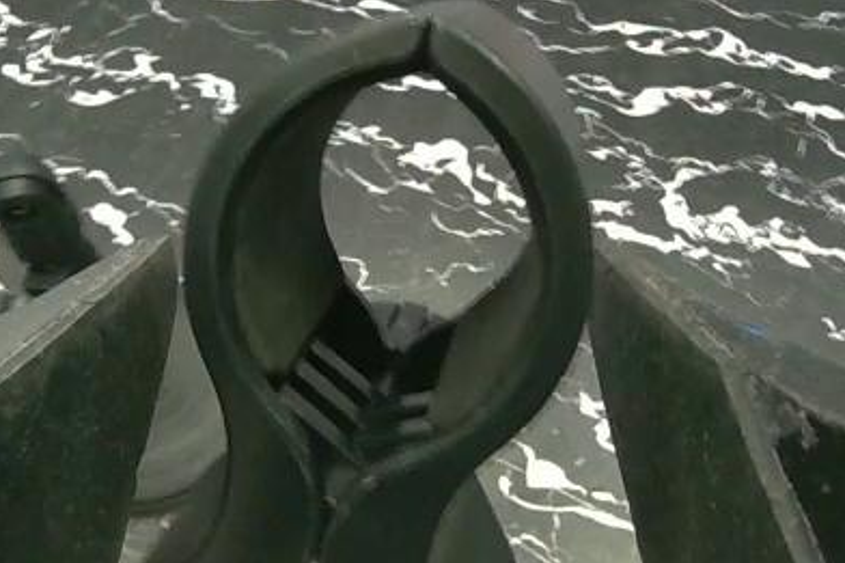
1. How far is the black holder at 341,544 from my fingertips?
It measures 47 millimeters.
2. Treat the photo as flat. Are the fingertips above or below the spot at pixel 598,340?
In the photo, the fingertips are above the spot at pixel 598,340.
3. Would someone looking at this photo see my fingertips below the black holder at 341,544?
No.
